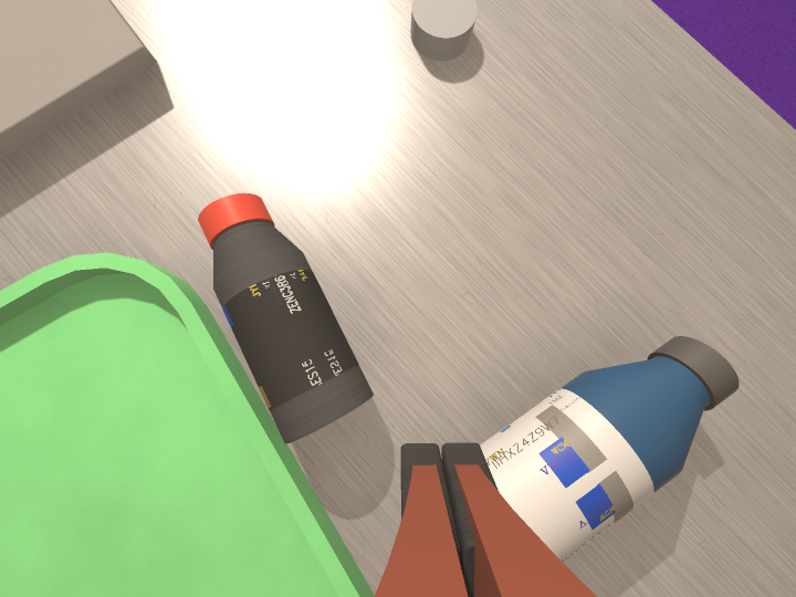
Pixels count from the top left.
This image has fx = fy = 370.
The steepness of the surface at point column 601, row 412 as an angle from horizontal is 41°.
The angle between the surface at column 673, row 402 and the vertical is 64°.
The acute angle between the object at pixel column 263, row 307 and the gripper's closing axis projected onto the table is 63°.
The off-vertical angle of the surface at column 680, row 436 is 63°.
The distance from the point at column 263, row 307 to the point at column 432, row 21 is 17.1 centimetres.
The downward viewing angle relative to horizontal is 82°.
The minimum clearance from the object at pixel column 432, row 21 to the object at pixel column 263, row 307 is 12.2 centimetres.
